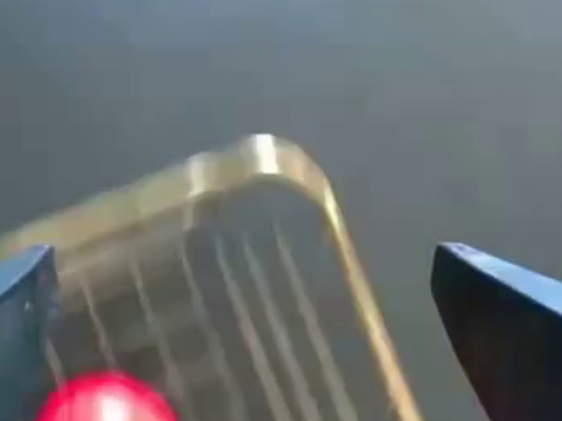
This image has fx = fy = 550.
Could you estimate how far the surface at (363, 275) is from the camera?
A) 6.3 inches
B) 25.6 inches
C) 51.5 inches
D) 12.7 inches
D) 12.7 inches
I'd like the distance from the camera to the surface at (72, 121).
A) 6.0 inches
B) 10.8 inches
B) 10.8 inches
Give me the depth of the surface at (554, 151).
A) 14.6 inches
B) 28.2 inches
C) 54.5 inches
A) 14.6 inches
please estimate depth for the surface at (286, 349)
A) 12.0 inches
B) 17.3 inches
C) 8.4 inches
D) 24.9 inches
A) 12.0 inches
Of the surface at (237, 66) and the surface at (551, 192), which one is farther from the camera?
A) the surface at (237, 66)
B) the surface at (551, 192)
B) the surface at (551, 192)
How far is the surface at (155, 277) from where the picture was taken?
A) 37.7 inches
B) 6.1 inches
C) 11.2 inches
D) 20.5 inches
C) 11.2 inches
